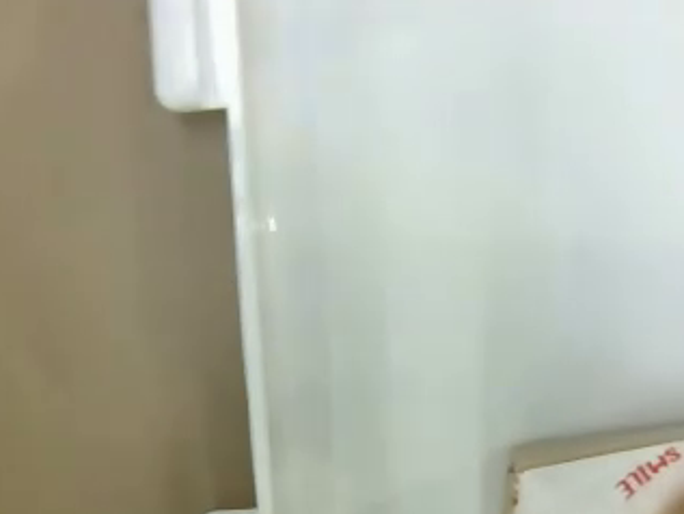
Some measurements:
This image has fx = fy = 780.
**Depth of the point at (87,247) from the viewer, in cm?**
19.8 cm, roughly.

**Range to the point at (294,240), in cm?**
It's 19.2 cm away.

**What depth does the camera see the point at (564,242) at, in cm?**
Looks like 19.6 cm.

